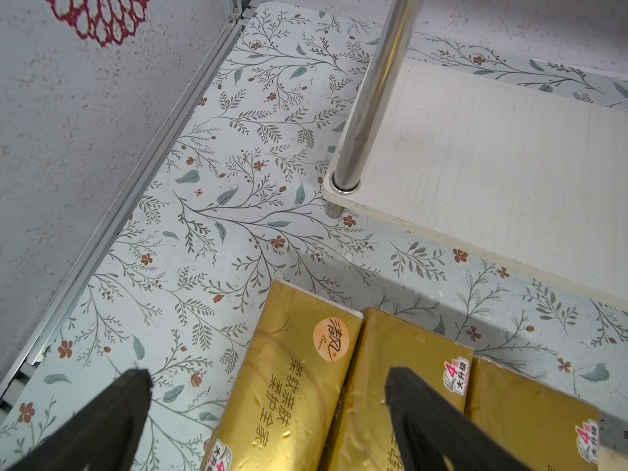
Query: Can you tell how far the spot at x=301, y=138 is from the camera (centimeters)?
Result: 36.5 cm.
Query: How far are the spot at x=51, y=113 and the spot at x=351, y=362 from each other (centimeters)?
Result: 37.9 cm.
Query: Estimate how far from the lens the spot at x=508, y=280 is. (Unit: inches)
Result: 12.7 in.
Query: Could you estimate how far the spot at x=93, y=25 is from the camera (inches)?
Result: 10.2 in.
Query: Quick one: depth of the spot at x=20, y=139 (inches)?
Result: 8.7 in.
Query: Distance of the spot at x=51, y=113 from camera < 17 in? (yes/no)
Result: Yes.
